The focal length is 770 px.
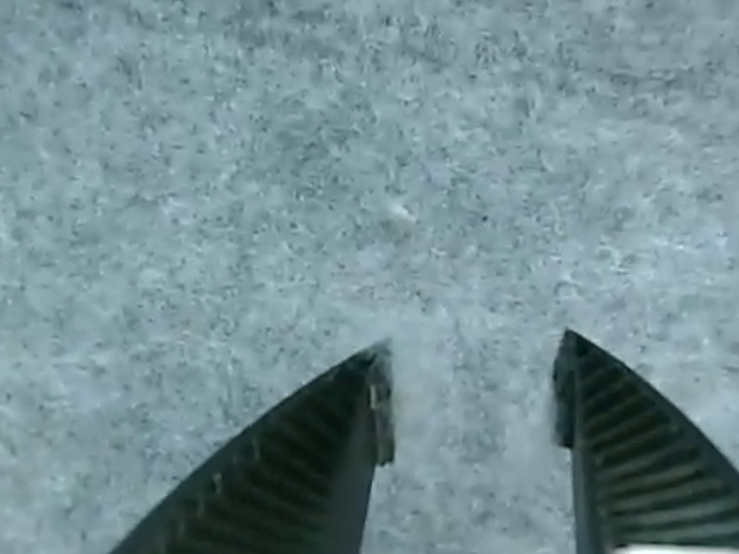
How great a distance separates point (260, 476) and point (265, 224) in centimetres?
7.1

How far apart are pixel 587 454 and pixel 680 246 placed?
0.059 meters

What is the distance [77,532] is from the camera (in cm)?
19.1

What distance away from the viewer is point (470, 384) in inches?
6.25

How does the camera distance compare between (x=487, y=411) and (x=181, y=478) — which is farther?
(x=181, y=478)

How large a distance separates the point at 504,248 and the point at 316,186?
40mm

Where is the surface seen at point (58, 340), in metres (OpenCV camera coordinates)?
(-0.069, 0.014, 0.181)

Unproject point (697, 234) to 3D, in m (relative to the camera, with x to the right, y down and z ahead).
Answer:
(0.062, -0.008, 0.141)

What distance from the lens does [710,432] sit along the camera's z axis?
0.487 feet

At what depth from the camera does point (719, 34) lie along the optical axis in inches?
5.21

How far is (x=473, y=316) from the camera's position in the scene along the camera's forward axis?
155 millimetres

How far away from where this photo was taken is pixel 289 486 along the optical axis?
0.101 meters

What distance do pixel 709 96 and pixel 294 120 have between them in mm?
80

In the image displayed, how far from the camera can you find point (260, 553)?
90 mm

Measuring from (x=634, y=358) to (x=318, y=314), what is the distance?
0.213 ft

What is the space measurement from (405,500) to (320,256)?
2.20 inches

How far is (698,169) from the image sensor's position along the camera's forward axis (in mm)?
138

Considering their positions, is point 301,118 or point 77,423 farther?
point 77,423

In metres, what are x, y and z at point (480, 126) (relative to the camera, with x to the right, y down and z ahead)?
(0.021, -0.029, 0.147)

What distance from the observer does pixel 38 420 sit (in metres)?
0.187

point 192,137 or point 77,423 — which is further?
point 77,423
